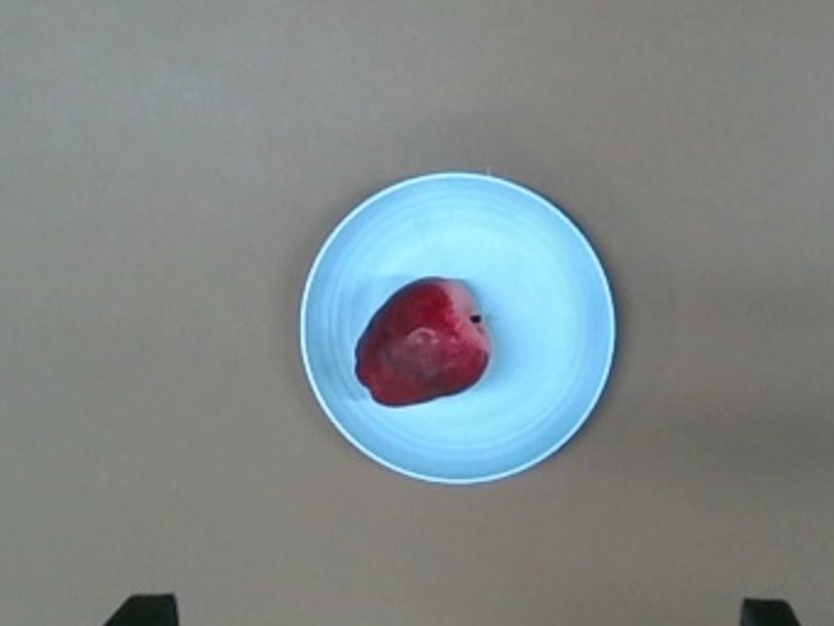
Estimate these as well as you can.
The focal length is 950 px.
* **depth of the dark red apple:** 558 mm.
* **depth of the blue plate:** 608 mm.
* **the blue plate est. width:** 198 mm.
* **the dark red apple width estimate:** 80 mm.
